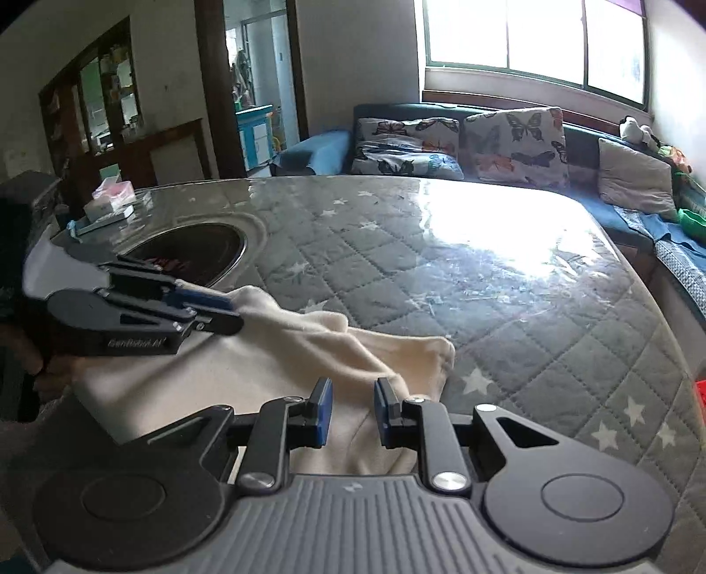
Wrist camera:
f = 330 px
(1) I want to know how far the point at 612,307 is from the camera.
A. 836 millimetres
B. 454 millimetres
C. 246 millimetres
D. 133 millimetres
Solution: C
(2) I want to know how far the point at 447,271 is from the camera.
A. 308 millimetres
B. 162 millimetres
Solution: A
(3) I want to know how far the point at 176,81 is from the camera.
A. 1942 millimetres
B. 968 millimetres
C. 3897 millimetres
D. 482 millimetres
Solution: A
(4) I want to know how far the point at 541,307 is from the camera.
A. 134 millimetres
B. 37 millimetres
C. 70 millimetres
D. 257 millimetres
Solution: D
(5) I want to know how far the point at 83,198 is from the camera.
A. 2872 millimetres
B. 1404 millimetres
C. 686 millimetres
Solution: A
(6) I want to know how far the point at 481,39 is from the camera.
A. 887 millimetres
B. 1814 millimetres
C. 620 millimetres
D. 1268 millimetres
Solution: B
